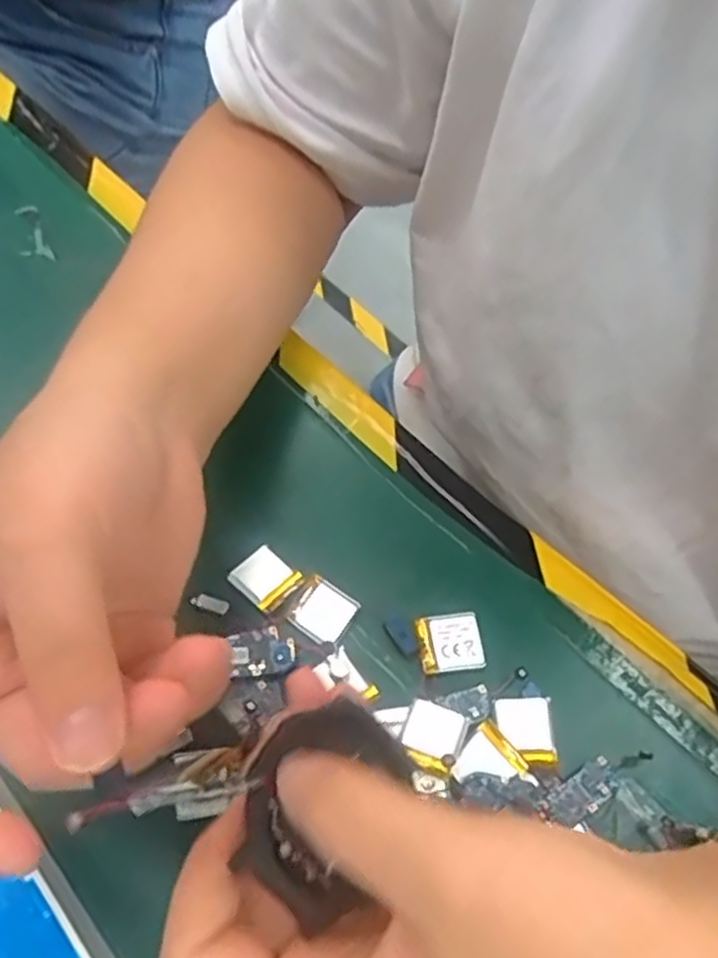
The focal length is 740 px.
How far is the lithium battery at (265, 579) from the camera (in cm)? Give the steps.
Edges: (244, 559), (286, 598)
True span ≈ 2.2 cm
Span in pixels = √((286 - 244)² + (598 - 559)²) = 57 px
Depth = focal length × true span / span in pixels = 740 × 2.2 / 57 = 28.6 cm
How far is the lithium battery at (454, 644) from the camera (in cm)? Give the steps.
Edges: (418, 652), (483, 644)
True span ≈ 2.5 cm
Span in pixels = √((483 - 418)² + (652 - 644)²) = 65 px
Depth = focal length × true span / span in pixels = 740 × 2.5 / 65 = 28.5 cm
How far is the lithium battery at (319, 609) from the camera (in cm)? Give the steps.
Edges: (300, 592), (348, 626)
True span ≈ 2.3 cm
Span in pixels = √((348 - 300)² + (626 - 592)²) = 59 px
Depth = focal length × true span / span in pixels = 740 × 2.3 / 59 = 28.8 cm
